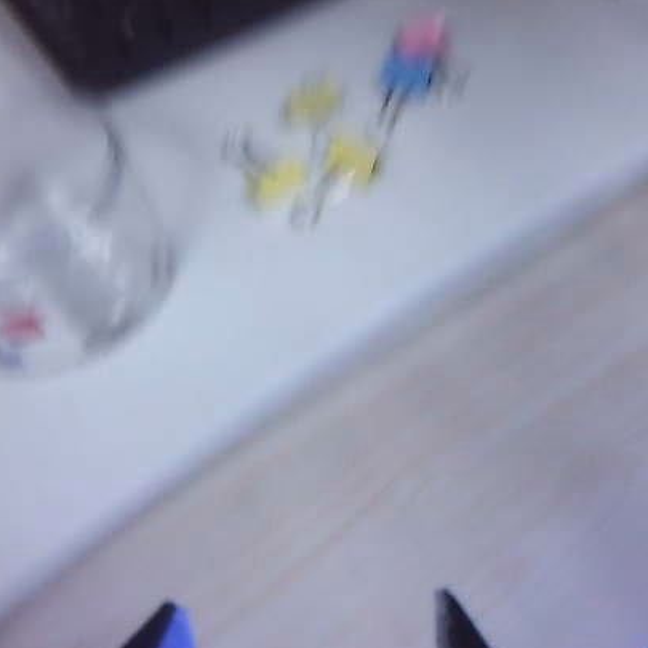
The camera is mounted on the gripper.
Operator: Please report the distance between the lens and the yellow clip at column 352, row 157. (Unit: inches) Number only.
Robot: 13.3
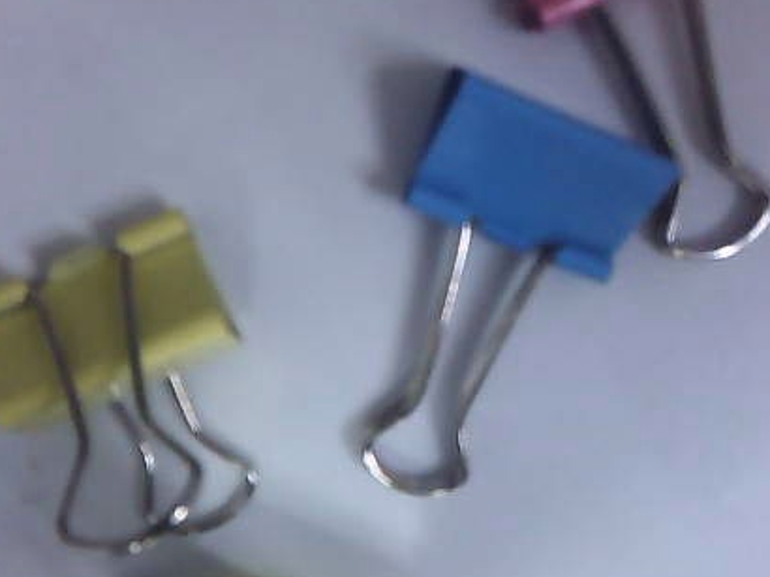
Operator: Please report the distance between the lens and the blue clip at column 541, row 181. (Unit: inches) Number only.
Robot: 3.6
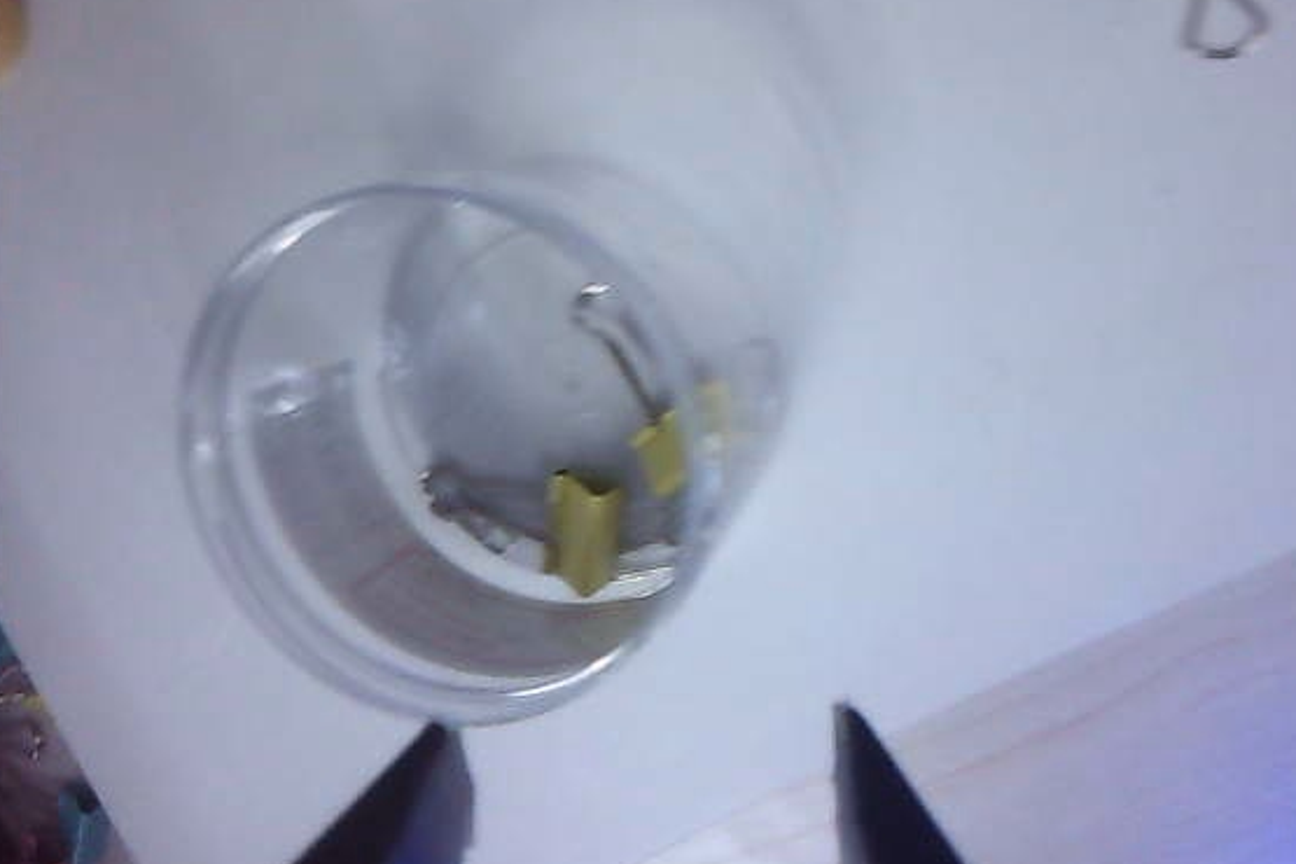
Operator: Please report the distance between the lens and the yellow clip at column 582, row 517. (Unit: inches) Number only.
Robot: 9.4
